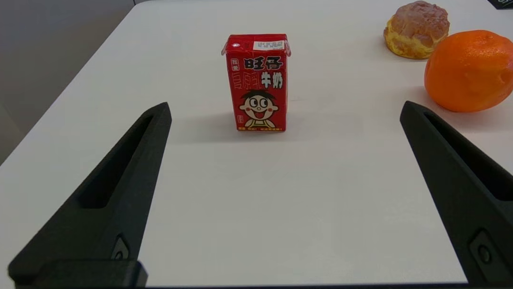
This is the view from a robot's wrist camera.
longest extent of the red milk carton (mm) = 88
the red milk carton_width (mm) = 49
